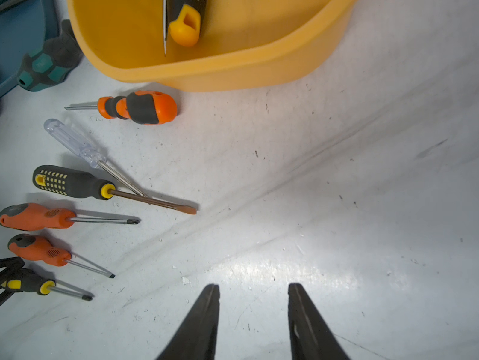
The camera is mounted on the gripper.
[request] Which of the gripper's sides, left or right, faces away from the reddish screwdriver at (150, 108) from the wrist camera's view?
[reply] right
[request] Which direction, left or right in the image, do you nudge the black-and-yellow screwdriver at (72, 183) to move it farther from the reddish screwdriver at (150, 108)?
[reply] left
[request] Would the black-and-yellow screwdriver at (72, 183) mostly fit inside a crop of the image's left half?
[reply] yes
